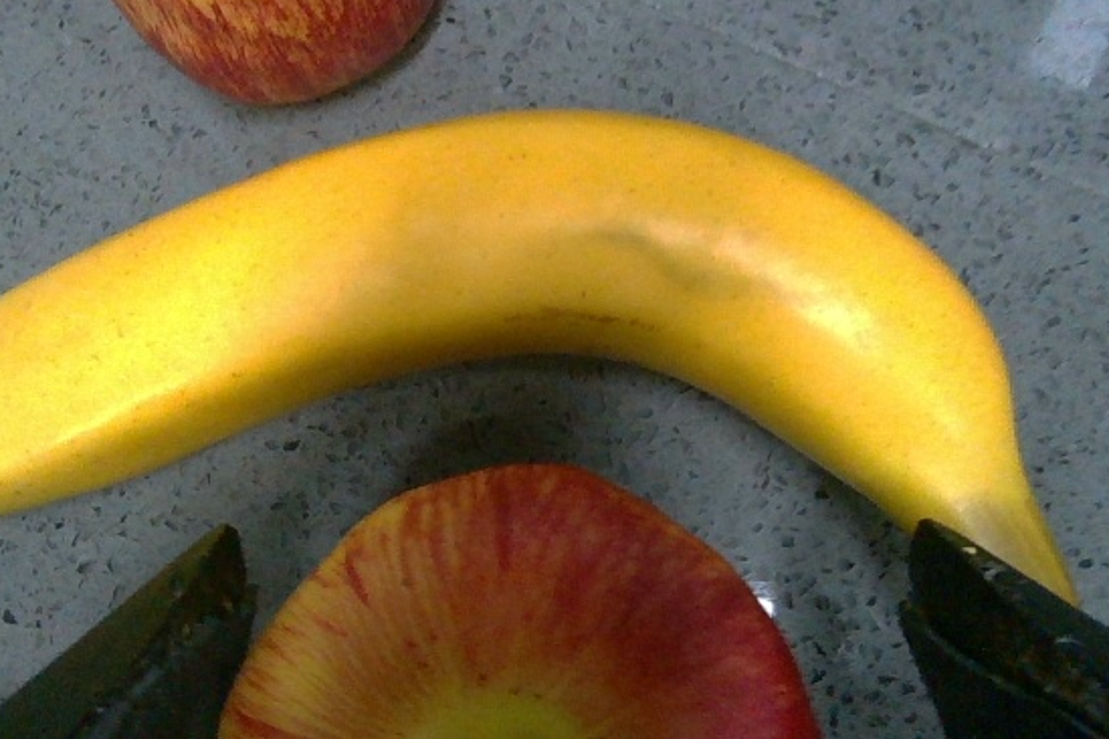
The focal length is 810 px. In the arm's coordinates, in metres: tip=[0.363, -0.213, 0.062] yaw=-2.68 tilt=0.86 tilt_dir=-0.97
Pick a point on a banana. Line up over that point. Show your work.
Banana: at (453, 273)
Going straight down, the gripper lands at: (561, 534)
Gap right in the picture ≈ -0.016 m
Gap up in the picture ≈ 0.039 m
Picture right, in the arm's axes = (cos(yaw), sin(yaw)) = (cos(-2.68), sin(-2.68)) = (-0.895, -0.445)
Picture up, in the arm's axes = (-sin(yaw), cos(yaw)) = (0.445, -0.895)
Move = gap right × picture right + gap up × picture up = -0.016 × (-0.895, -0.445) + 0.039 × (0.445, -0.895) = (0.032, -0.028) m
Target = tip + move = (0.363, -0.213) + (0.032, -0.028) = (0.395, -0.241) m
Length of the move = √(0.032² + (-0.028)²) = 0.043 m
Already lined up (within 0.02 m)? 0.043 ≥ 0.02, so no
